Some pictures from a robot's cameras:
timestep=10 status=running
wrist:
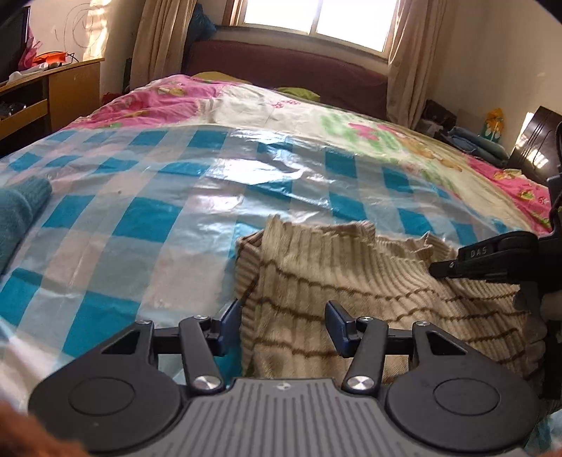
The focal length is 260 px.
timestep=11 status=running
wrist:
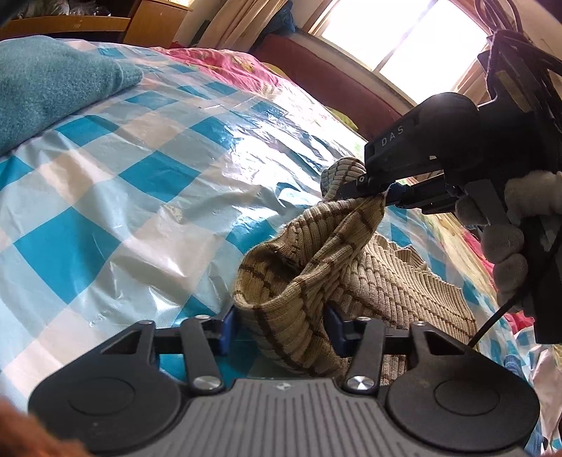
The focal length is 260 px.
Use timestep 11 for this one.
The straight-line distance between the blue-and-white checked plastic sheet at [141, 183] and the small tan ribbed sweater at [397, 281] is 27 cm.
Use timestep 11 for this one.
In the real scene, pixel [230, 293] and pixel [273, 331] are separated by 5 cm, point to point.
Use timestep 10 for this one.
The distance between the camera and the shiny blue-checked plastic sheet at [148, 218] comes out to 22 cm.
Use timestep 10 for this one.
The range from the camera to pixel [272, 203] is 30 cm.
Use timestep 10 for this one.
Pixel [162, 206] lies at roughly 24 cm from the camera.
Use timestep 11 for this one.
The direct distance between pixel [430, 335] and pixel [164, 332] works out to 10 cm.
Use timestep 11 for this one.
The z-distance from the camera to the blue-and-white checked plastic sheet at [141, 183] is 19 cm.
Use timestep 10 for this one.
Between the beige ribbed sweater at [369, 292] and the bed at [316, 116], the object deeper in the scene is the bed.
